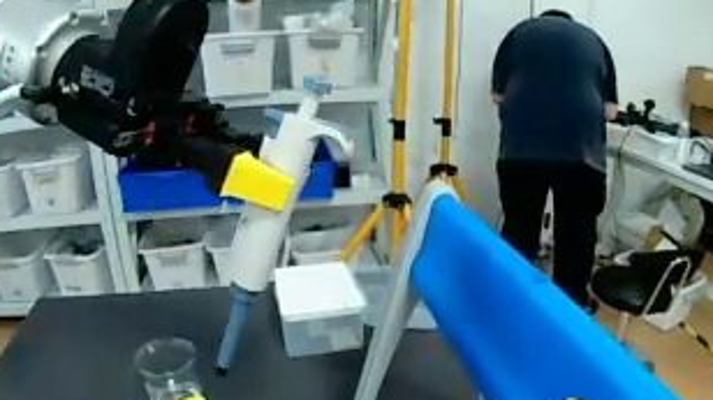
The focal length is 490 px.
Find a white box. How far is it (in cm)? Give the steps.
Location: (318, 297)
Opposite edges: (280, 314), (365, 301)
Span in the image = sqrt((365 - 280)^2 + (314 - 301)^2) = 86 px
True span: about 10.5 cm
Depth = focal length * true span / span in the image = 490 * 10.5 / 86 = 59.8 cm
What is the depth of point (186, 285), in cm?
195.6
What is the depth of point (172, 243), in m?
2.001
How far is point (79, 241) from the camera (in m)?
1.998
